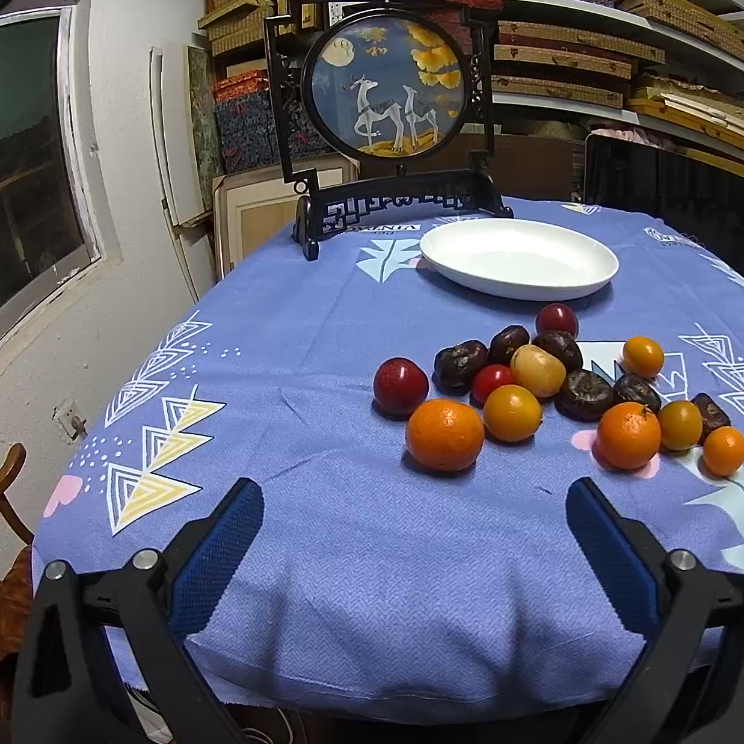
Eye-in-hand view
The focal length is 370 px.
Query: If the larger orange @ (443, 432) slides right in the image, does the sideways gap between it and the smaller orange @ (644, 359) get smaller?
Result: yes
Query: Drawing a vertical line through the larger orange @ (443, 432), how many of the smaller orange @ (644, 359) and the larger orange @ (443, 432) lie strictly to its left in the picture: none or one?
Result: none
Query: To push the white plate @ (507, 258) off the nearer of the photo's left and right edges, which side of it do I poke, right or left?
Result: left
